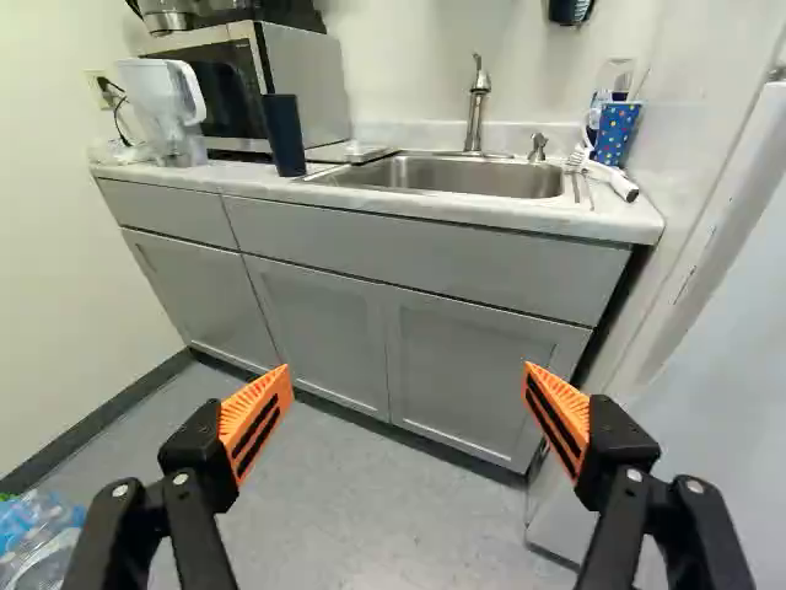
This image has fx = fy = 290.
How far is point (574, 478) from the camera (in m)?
0.125
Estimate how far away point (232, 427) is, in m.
0.125
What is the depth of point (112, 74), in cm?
88.3
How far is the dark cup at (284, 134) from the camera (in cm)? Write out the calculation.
Actual size ≈ 7.5 cm
Endpoints: (268, 137), (301, 132)
Size in pixels = √((301 − 268)² + (137 − 132)²) = 33 px
Depth = focal length × actual size ÷ size in pixels = 290 × 7.5 ÷ 33 = 65.9 cm
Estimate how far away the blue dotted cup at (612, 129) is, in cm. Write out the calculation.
Actual size ≈ 7.5 cm
Endpoints: (599, 125), (630, 135)
Size in pixels = √((630 − 599)² + (135 − 125)²) = 33 px
Depth = focal length × actual size ÷ size in pixels = 290 × 7.5 ÷ 33 = 65.9 cm
